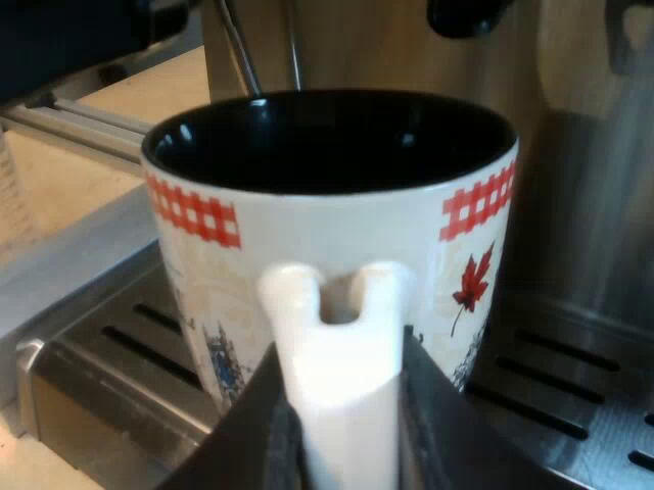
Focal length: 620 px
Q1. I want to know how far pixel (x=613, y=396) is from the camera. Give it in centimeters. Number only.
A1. 20.2

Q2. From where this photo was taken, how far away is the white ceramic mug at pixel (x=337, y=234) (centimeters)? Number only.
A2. 11.2

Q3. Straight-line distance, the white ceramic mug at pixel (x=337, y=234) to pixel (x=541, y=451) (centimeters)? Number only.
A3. 11.5

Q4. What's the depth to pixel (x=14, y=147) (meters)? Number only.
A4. 0.552

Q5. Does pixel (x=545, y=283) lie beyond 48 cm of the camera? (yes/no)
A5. No.

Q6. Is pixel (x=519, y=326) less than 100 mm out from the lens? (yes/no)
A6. No.

